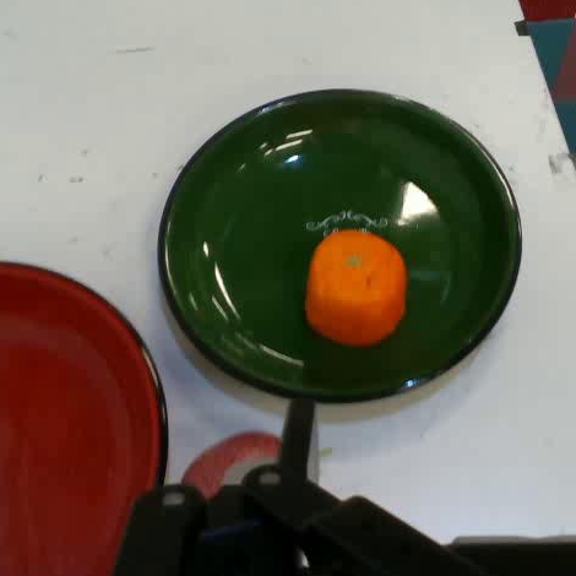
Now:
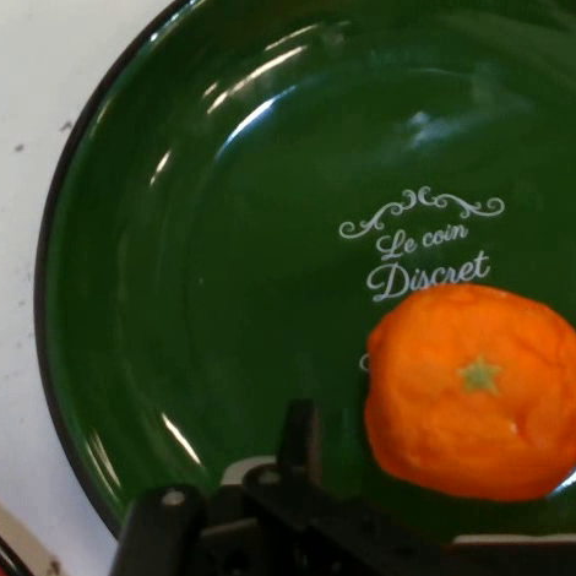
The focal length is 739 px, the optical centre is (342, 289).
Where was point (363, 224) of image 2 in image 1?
[318, 224]
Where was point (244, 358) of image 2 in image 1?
[250, 275]
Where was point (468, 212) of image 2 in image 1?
[370, 223]
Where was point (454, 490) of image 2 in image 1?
[337, 313]
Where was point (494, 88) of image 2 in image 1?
[389, 171]
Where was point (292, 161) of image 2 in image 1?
[288, 192]
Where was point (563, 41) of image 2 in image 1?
[421, 152]
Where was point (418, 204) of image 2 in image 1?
[346, 217]
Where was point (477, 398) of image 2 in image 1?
[351, 270]
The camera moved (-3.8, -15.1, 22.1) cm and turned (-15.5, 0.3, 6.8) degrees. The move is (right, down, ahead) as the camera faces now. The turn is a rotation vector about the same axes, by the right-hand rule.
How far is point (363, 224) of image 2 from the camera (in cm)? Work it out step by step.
In image 1: (318, 224)
Lens distortion: small
Without the rotation = (318, 224) rotated by (15.5, -0.3, -6.8) degrees = (292, 17)
Disparity in y = 17 - 224 = -207 px
Pixels from centre = 17 - 289 = -272 px
Depth = (focal length * move down - pixels from centre * move ahead) / disparity = (739 * (-15.1) - (-272) * 22.1) / (-207) = (-11158.9 - (-6011.2)) / (-207) = -5147.7 / (-207) = 24.9 cm
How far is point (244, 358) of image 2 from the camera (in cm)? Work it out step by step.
In image 1: (250, 275)
Lens distortion: small
Without the rotation = (250, 275) rotated by (15.5, -0.3, -6.8) degrees = (229, 81)
Disparity in y = 81 - 358 = -277 px
Pixels from centre = 81 - 289 = -208 px
Depth = (focal length * move down - pixels from centre * move ahead) / disparity = (739 * (-15.1) - (-208) * 22.1) / (-277) = (-11158.9 - (-4596.8)) / (-277) = -6562.1 / (-277) = 23.7 cm
